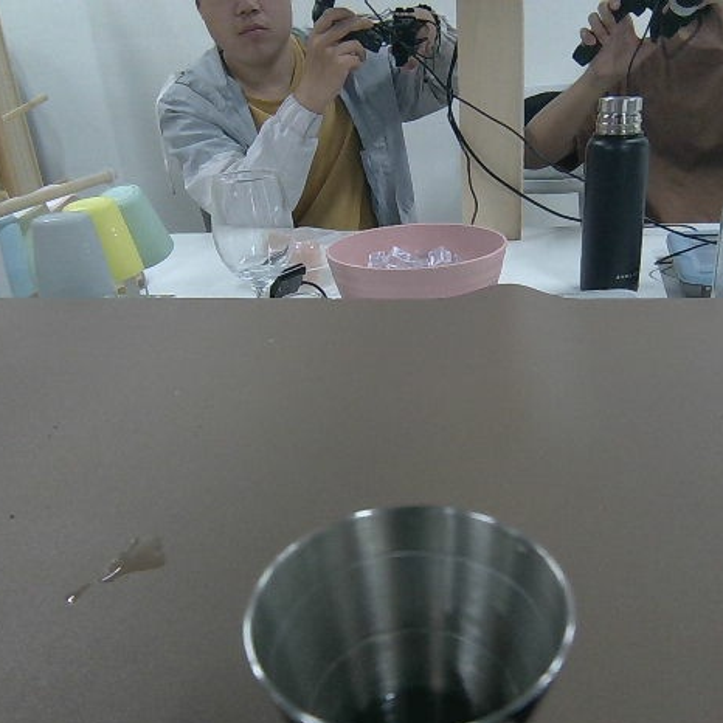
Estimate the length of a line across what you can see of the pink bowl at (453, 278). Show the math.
True span ≈ 17.7 cm
Opposite edges: (328, 261), (501, 261)
Span in the image = 501 - 328 = 173 px
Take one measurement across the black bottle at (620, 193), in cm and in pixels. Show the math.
True span ≈ 6.8 cm
Opposite edges: (583, 191), (644, 195)
Span in the image = √((644 - 583)² + (195 - 191)²) = 61 px
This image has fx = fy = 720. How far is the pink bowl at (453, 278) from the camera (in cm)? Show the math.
Depth = focal length · true span / span in the image = 720 · 17.7 / 173 = 73.7 cm
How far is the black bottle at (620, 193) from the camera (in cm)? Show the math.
Depth = focal length · true span / span in the image = 720 · 6.8 / 61 = 80.3 cm
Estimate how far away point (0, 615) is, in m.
0.278
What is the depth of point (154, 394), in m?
0.454
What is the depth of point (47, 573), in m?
0.299
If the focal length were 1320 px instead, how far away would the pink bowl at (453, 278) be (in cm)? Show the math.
Depth = focal length · true span / span in the image = 1320 · 17.7 / 173 = 135.1 cm
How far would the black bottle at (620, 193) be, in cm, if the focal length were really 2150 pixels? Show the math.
Depth = focal length · true span / span in the image = 2150 · 6.8 / 61 = 239.7 cm
